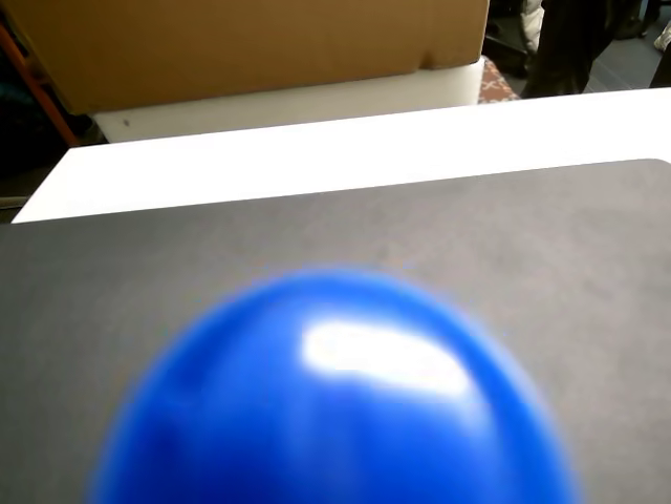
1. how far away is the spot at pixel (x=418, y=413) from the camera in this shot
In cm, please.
Roughly 12.2 centimetres.
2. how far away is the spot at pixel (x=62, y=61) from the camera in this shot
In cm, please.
Roughly 31.5 centimetres.
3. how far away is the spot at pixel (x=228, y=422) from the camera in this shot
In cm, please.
Roughly 12.7 centimetres.
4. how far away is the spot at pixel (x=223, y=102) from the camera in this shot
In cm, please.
Roughly 34.9 centimetres.
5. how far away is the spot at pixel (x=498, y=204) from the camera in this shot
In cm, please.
Roughly 18.2 centimetres.
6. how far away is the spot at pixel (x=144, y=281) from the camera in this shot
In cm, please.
Roughly 17.4 centimetres.
